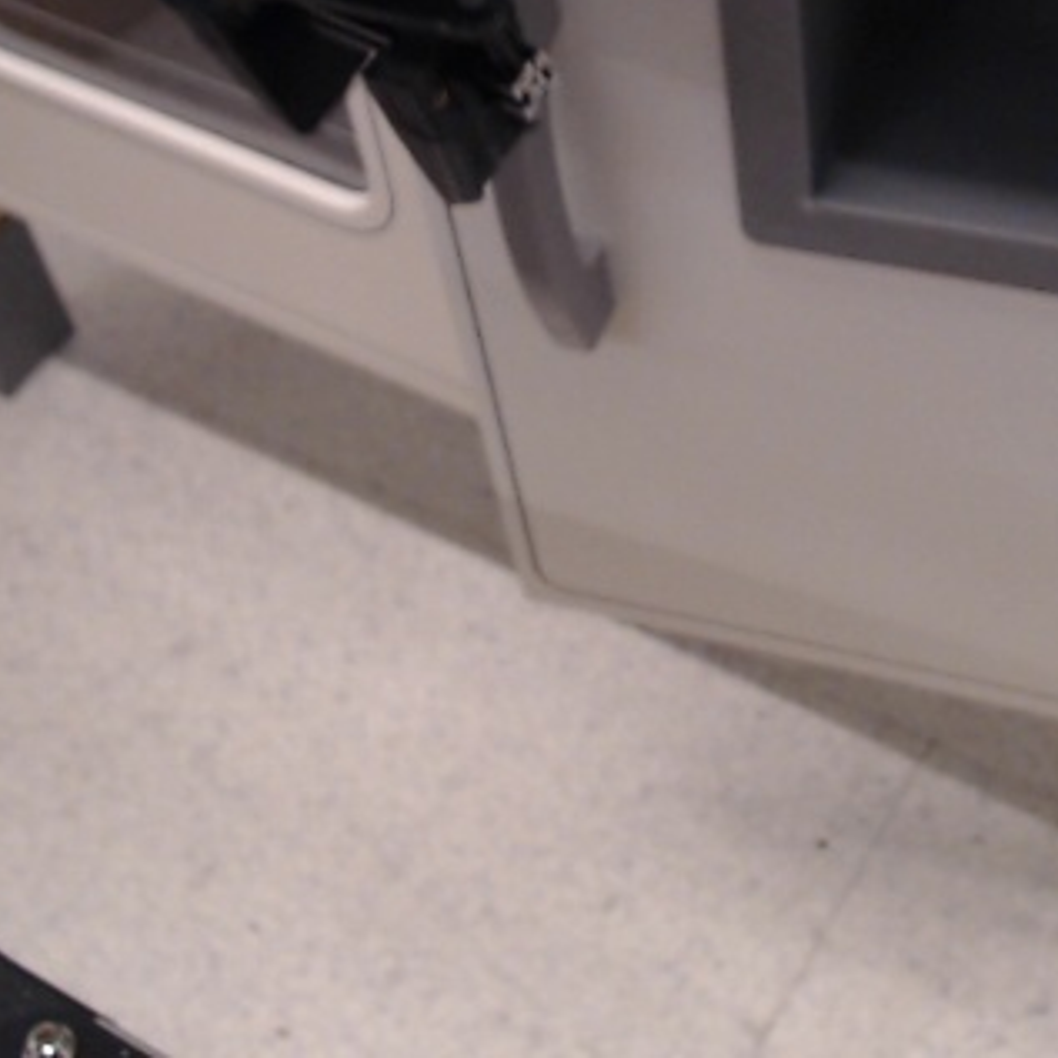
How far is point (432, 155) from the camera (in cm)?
40.5
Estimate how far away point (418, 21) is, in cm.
36.7
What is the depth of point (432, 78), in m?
0.379
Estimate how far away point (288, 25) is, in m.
0.426
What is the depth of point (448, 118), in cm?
38.8
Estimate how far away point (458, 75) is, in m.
0.386
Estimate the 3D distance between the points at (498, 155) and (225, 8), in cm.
6.2
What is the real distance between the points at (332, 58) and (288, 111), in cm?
1.5
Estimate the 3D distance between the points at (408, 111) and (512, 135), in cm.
3.9
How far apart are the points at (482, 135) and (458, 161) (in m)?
0.015
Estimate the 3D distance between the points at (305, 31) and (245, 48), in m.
0.017
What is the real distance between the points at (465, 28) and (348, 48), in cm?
9.2
